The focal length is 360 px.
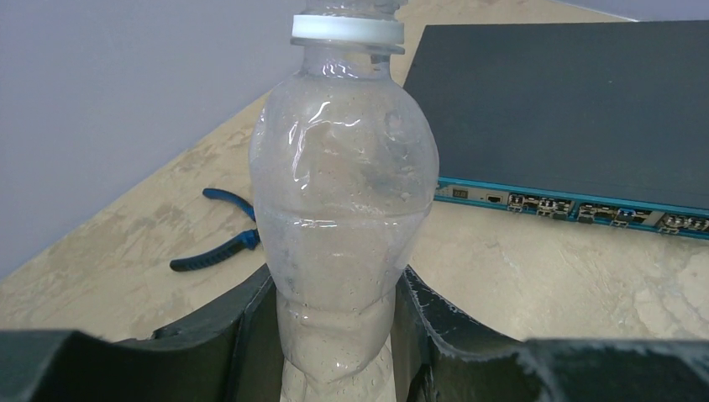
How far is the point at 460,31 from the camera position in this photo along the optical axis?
1.725 feet

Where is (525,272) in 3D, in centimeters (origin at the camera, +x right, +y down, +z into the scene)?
(16.9, 7.0, 35.4)

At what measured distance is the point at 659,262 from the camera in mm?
331

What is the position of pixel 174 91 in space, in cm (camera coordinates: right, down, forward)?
(-26.2, -15.9, 52.8)

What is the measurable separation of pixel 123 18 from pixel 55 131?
0.545 feet

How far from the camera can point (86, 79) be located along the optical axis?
0.452 metres

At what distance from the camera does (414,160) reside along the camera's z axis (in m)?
0.097

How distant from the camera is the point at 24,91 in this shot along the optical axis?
0.421 m

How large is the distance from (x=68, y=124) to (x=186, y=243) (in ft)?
0.700

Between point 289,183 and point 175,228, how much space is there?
1.495 feet

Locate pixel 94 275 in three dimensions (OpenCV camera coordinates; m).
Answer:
(-0.338, 0.097, 0.471)

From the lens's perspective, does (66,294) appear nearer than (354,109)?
No

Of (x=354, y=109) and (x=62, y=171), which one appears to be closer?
(x=354, y=109)

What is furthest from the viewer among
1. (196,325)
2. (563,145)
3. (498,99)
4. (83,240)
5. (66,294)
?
(83,240)

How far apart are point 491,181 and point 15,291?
0.621m

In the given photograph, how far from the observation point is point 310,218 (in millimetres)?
93

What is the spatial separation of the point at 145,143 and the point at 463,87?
1.508 feet

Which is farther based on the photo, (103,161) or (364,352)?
(103,161)

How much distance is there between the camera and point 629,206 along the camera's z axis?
32.8 cm

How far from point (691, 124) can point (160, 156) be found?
67.4cm

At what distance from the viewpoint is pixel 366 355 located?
0.107 m

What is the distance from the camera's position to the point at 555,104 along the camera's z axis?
41.0 cm

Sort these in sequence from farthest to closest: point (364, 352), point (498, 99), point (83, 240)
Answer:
1. point (83, 240)
2. point (498, 99)
3. point (364, 352)
